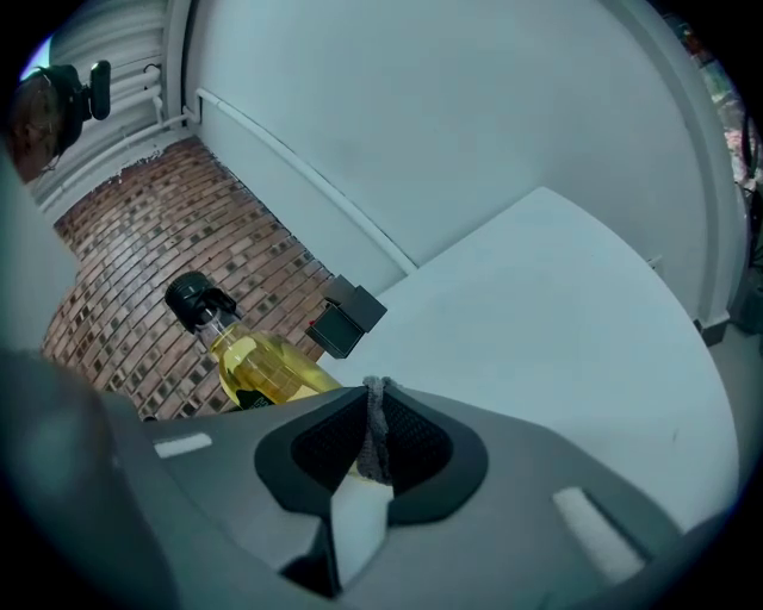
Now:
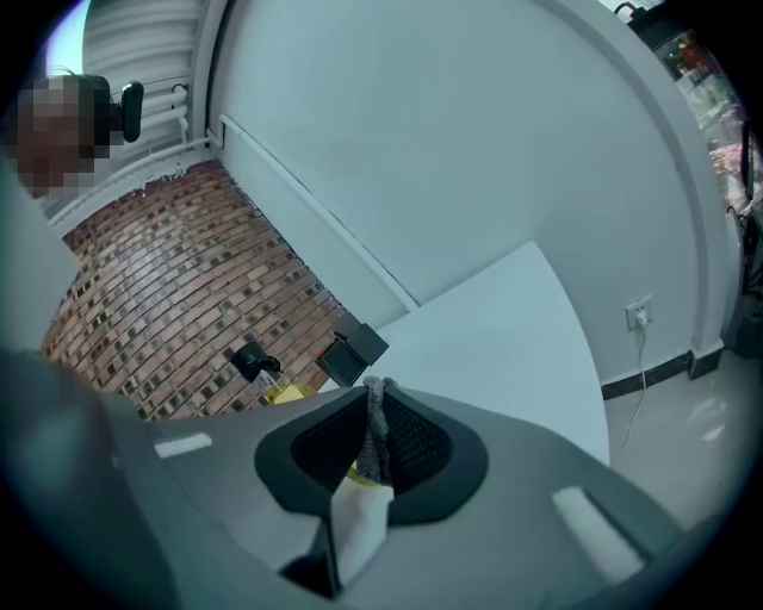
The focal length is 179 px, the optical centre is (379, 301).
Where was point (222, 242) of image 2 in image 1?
[202, 217]
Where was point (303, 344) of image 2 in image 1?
[294, 319]
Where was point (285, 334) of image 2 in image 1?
[274, 309]
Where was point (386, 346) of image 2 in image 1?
[384, 309]
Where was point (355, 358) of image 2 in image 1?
[350, 324]
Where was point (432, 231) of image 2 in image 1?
[430, 180]
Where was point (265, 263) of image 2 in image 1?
[248, 236]
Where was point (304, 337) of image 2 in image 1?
[295, 311]
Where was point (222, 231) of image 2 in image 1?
[202, 207]
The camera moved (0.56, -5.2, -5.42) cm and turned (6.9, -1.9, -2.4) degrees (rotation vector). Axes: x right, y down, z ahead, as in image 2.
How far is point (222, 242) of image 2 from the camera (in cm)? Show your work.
In image 1: (202, 217)
Lens distortion: too large to triangulate
Depth ≈ 72.1 cm
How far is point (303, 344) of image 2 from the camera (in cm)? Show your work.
In image 1: (294, 319)
Lens distortion: small
With the camera's turn undone = (294, 319) rotated by (-6.9, 1.9, 2.4) degrees = (299, 337)
Parallax in y = 337 − 344 = -7 px, too small to triangulate
Depth ≈ 77.6 cm
